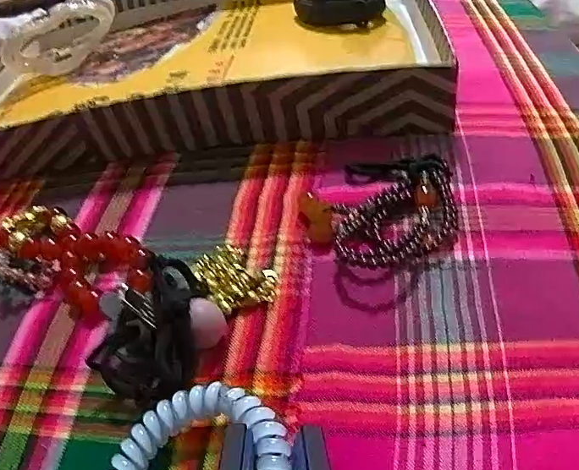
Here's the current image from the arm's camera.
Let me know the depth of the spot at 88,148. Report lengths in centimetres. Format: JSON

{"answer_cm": 24.5}

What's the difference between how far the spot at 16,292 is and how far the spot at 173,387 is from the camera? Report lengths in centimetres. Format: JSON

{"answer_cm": 5.1}

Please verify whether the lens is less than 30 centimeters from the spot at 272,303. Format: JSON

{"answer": true}

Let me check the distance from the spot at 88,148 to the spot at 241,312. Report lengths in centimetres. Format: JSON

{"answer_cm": 13.4}

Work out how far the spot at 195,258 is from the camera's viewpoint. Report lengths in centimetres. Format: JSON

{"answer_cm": 19.1}

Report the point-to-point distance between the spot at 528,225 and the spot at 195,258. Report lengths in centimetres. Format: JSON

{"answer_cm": 12.5}

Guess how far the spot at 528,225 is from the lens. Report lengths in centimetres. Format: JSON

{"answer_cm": 18.0}

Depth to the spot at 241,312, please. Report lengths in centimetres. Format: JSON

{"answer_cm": 16.9}

